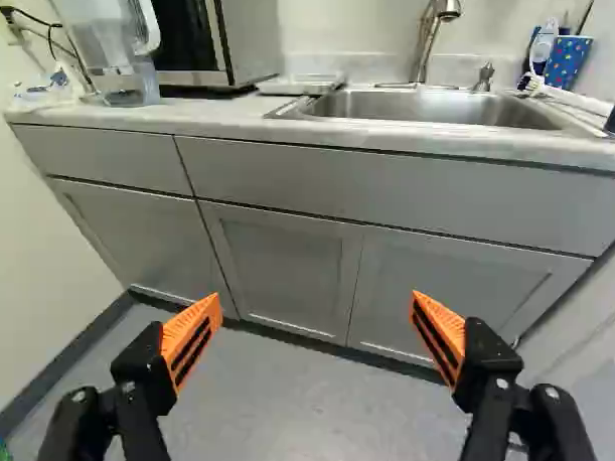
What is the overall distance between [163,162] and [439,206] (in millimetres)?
636

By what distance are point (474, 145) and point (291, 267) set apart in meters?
0.517

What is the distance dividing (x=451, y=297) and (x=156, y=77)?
37.00 inches

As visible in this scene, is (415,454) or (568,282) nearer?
(568,282)

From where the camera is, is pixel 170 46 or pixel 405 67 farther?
pixel 405 67

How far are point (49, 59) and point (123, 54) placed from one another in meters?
0.396

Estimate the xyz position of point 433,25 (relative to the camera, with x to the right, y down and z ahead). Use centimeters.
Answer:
(33.3, -54.1, 64.3)

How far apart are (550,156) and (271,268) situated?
0.662 metres

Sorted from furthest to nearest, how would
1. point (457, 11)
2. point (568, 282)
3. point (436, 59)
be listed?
point (436, 59)
point (457, 11)
point (568, 282)

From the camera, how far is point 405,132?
0.415m

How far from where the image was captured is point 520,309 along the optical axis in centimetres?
54.0

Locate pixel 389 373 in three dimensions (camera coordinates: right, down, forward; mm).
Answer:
(296, 522, 830)

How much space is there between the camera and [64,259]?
0.859 m

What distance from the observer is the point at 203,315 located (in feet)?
0.507

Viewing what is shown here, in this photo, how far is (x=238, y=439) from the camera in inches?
27.10

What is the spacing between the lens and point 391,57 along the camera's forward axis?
32.88 inches

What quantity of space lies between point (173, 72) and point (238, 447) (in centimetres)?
107.4

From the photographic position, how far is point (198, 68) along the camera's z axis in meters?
0.643

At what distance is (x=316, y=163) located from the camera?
0.486 meters

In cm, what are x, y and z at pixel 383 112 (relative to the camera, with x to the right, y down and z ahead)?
(25.2, -38.6, 80.1)

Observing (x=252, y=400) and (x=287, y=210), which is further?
(x=252, y=400)

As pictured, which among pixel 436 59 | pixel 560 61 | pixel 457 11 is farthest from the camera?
pixel 436 59

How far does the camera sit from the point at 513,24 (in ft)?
2.315
